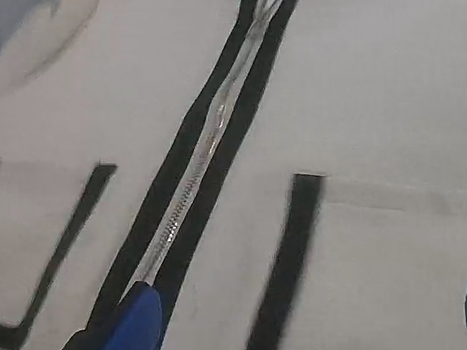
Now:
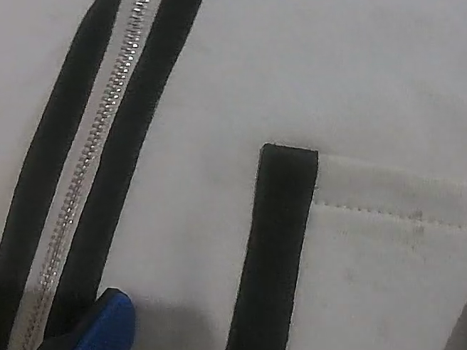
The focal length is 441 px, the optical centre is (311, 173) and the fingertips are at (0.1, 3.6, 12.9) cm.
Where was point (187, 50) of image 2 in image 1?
[249, 133]
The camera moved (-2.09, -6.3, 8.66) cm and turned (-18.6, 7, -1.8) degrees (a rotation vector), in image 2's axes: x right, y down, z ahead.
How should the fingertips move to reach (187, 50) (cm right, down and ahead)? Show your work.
Same point in image 1: (249, 133)
Lens distortion: large, but it mostly cancels out here
With the camera's turn undone = (249, 133) rotated by (18.6, -7, 1.8) degrees = (188, -28)
Disparity in y = -28 - 50 = -78 px
Pixels from centre = -28 - 173 = -201 px
Depth = (focal length × move down - pixels from centre × move ahead) / disparity = (441 × (-6.3) - (-201) × 8.66) / (-78) = (-2778.3 - (-1740.66)) / (-78) = -1037.64 / (-78) = 13.3 cm
Right of the camera ≈ -3.9 cm
Down from the camera ≈ -3.9 cm
From the fingertips = (right, down, depth) - fingertips = (-3.9, -3.9, 13.3) - (0.1, 3.6, 12.9) = (-4.0, -7.5, 0.4) cm
If I closed now, would that point be between the fingertips? no
